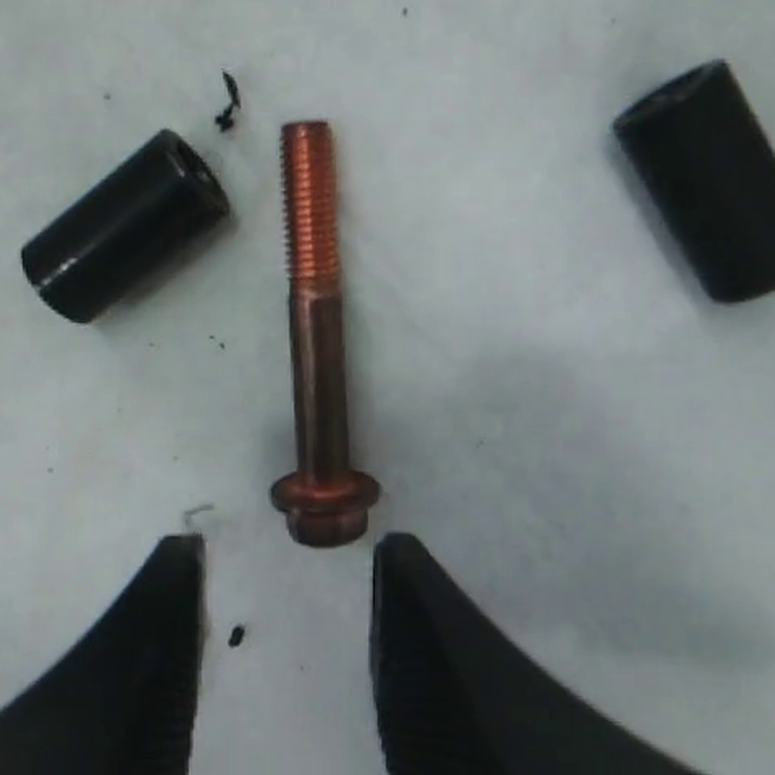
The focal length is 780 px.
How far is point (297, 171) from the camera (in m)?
0.145
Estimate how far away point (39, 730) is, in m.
0.065
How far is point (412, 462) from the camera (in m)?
0.166
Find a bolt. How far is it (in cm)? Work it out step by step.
Position in the image: (317, 370)
Endpoints: (325, 121), (325, 546)
Apparent span = 546 - 121 = 425 px
Actual span ≈ 8.3 cm
Depth = focal length * actual span / apparent span = 780 * 8.3 / 425 = 15.2 cm
